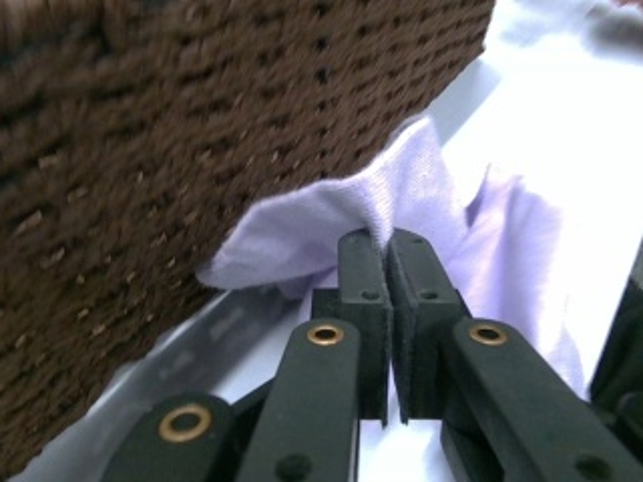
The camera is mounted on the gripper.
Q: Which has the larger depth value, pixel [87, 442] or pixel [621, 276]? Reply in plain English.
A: Pixel [621, 276] is farther.
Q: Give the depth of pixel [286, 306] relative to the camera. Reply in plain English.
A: 18 cm or so.
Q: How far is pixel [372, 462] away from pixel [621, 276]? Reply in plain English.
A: Roughly 14 cm in a straight line.
